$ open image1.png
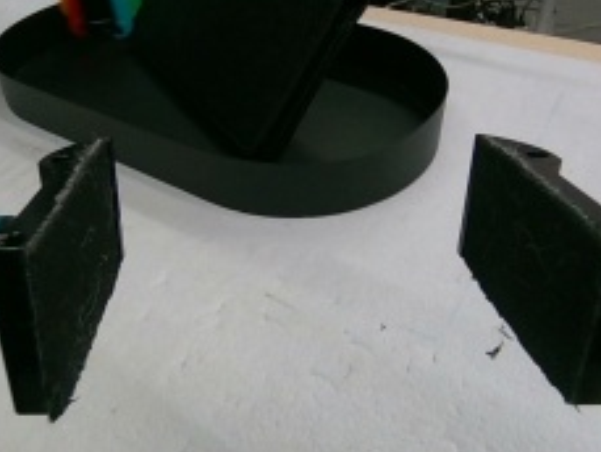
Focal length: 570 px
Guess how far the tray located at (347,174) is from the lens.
Roughly 24.9 centimeters from the viewpoint.
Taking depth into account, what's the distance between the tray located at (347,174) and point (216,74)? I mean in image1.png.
Approximately 11.1 centimeters.
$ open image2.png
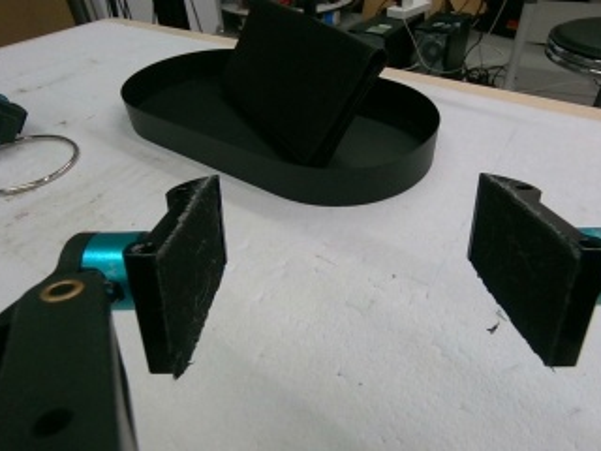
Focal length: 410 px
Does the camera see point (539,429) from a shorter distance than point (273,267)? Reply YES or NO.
YES
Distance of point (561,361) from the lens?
It's roughly 8.1 centimeters from the lens.
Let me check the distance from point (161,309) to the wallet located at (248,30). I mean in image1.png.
15.9 centimeters or so.
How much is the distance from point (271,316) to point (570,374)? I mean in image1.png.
Around 14.2 centimeters, point to point.
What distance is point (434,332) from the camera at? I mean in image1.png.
Roughly 21.2 centimeters.
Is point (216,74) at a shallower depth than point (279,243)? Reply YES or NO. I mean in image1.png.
NO
